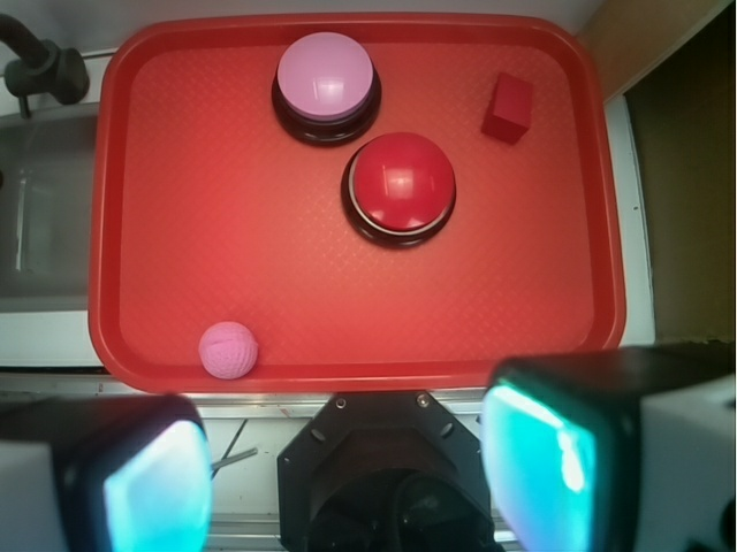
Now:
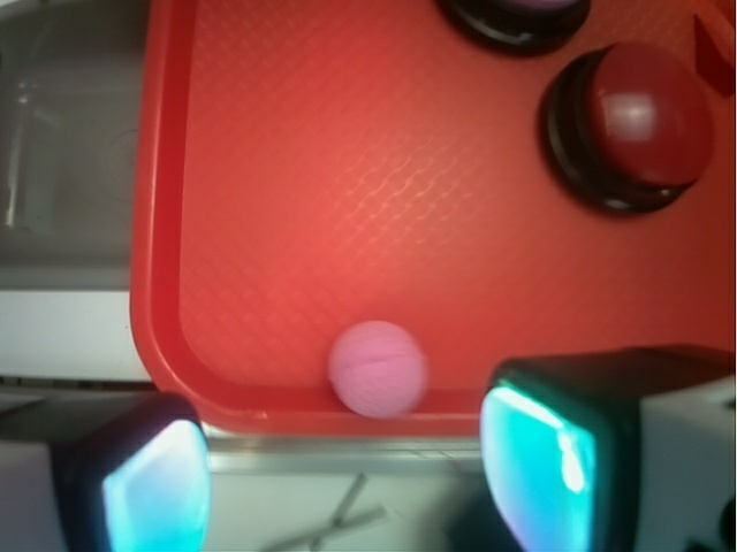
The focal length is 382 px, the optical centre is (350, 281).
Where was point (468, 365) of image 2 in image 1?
[297, 349]
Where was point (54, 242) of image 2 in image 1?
[46, 281]
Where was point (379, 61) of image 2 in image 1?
[238, 159]
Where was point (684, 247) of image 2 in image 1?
[448, 265]
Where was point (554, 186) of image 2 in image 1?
[351, 231]
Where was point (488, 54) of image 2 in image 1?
[307, 148]
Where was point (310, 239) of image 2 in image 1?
[197, 273]
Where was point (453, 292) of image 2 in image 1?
[286, 302]
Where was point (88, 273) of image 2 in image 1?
[66, 299]
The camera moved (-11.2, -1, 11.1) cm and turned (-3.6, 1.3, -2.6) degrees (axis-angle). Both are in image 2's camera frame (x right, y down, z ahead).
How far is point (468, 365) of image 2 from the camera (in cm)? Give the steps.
In image 1: (297, 349)
Lens distortion: small
With the camera's turn undone = (297, 349) rotated by (3.6, -1.3, 2.6) degrees = (286, 322)
Disparity in x = 286 − 468 = -182 px
Pixels from centre = 286 − 350 = -64 px
Depth = (focal length × move right − pixels from centre × move ahead) ÷ disparity = (382 × (-11.2) − (-64) × 11.1) ÷ (-182) = (-4278.4 − (-710.4)) ÷ (-182) = -3568 ÷ (-182) = 19.6 cm
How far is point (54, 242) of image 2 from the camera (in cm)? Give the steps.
In image 1: (46, 281)
Lens distortion: too large to triangulate
Depth by eye ≈ 19.8 cm
